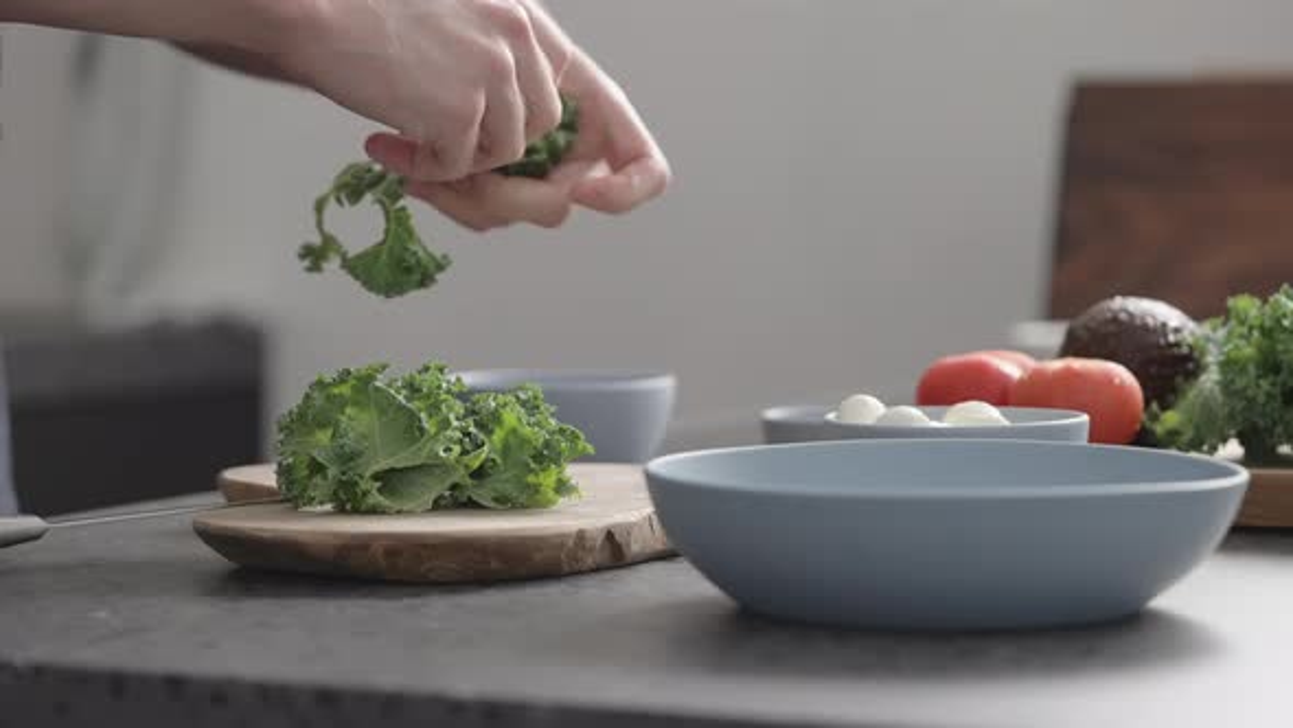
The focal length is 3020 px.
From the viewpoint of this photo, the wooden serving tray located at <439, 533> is 128.6cm away.
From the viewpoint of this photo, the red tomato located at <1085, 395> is 160.7cm away.
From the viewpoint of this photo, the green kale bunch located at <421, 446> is 136.2cm away.
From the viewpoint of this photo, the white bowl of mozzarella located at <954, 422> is 146.4cm away.
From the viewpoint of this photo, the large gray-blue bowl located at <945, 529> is 112.9cm away.
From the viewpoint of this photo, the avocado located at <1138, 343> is 172.1cm away.
